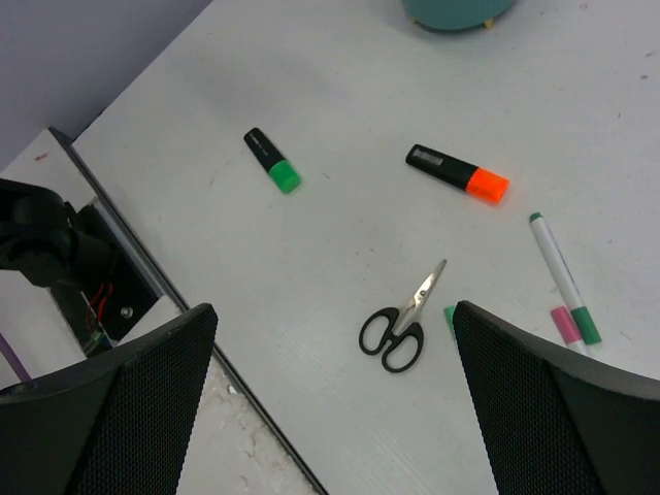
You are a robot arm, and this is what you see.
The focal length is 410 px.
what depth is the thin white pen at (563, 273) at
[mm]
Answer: About 351 millimeters
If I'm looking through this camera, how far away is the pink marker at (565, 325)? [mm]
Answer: About 336 millimeters
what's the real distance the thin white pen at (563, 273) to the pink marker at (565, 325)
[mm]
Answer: About 45 millimeters
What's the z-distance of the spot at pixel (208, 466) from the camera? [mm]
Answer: About 390 millimeters
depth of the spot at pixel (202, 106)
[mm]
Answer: About 559 millimeters
